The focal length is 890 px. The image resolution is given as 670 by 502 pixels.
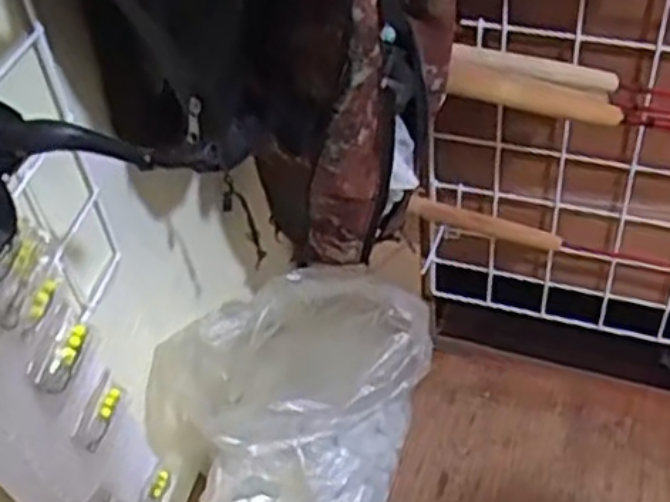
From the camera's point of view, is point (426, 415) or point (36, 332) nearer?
point (36, 332)

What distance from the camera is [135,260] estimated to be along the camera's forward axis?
2.133 feet

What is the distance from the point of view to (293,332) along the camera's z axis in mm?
785

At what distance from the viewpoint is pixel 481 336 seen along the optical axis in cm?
99.1

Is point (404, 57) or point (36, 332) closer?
point (36, 332)

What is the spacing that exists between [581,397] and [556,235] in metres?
0.157

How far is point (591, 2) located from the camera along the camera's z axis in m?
0.668

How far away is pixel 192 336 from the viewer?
725 millimetres

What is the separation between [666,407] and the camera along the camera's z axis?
827mm

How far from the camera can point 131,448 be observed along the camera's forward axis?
0.642m

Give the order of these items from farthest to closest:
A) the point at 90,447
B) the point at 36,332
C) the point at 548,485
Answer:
the point at 548,485
the point at 90,447
the point at 36,332

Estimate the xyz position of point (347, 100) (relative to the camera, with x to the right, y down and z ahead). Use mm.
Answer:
(9, -93, 560)

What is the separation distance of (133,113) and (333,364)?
1.017 ft

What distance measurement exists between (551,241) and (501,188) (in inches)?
2.63

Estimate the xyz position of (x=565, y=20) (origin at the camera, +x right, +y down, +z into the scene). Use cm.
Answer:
(17.6, -17.4, 67.6)

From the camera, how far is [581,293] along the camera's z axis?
87.2 centimetres

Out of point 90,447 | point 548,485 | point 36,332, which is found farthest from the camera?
point 548,485

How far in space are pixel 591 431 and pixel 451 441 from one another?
0.130 m

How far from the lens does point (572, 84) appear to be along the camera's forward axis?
0.676m

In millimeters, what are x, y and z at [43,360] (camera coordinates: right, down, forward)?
(-162, 62, 501)

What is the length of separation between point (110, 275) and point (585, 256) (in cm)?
44.6

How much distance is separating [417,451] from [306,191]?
0.300 m
